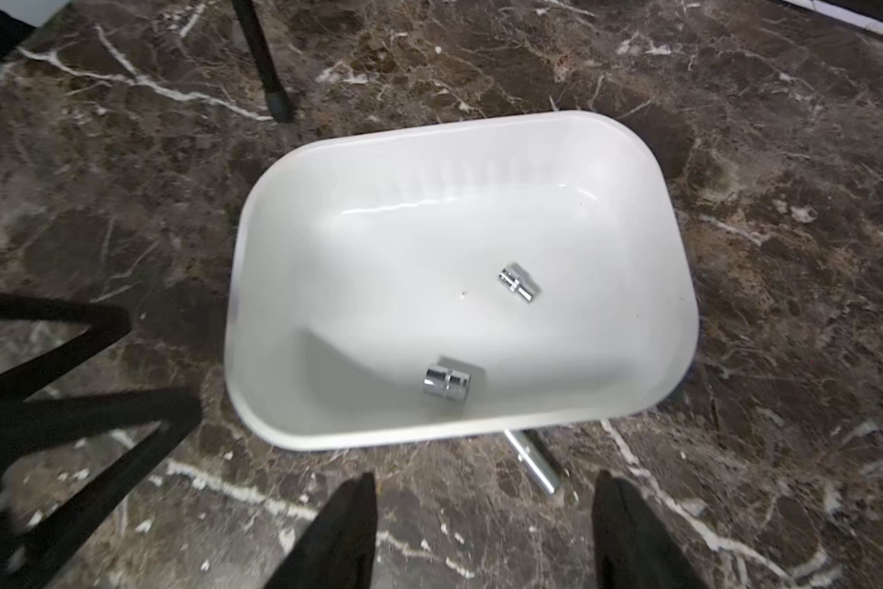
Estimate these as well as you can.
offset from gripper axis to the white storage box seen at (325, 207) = Left: 0.106 metres / down: 0.040 metres
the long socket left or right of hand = Right
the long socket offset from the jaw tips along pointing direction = 0.120 metres
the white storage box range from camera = 0.313 metres
